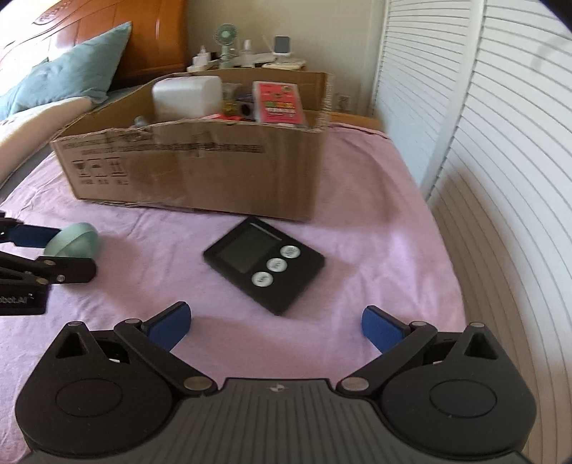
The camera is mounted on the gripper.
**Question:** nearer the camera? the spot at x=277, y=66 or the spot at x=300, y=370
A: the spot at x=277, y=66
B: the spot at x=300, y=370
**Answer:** B

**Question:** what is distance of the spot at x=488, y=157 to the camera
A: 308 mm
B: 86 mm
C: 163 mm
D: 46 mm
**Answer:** A

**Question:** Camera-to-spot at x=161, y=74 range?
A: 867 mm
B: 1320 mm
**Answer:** A

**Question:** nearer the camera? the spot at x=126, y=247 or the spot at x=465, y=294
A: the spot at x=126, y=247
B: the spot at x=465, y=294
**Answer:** A

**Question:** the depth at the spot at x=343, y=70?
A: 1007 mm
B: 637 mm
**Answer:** A

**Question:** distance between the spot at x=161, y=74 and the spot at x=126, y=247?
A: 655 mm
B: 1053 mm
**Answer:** B

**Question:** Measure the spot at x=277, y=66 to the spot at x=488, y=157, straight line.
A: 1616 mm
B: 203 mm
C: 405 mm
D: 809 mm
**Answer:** D

